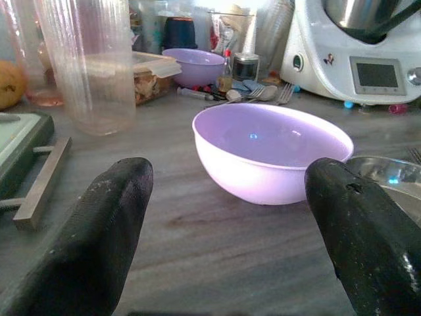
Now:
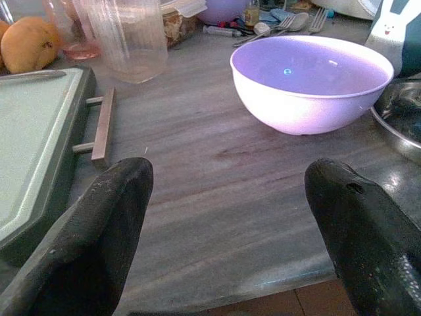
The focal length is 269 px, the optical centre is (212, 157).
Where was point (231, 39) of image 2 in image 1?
[203, 102]
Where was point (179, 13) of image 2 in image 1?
[152, 73]
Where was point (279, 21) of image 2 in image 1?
[251, 90]
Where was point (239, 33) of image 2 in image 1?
[212, 97]
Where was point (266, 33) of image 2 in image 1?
[237, 100]
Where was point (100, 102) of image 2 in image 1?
[49, 152]
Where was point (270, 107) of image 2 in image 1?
[229, 174]
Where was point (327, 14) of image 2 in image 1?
[294, 89]
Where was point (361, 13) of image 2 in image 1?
[323, 91]
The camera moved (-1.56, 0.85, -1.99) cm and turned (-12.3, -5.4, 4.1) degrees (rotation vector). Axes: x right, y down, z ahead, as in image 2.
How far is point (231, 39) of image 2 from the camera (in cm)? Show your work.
Same point in image 1: (203, 102)
Lens distortion: small
Without the rotation = (203, 102) rotated by (12.3, 5.4, -4.1) degrees = (222, 38)
Disparity in x = 222 - 231 = -9 px, too small to triangulate
Depth ~ 46.3 cm
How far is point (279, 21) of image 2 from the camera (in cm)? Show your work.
Same point in image 1: (251, 90)
Lens distortion: small
Without the rotation = (251, 90) rotated by (12.3, 5.4, -4.1) degrees = (274, 18)
Disparity in x = 274 - 279 = -5 px, too small to triangulate
Depth ~ 53.3 cm
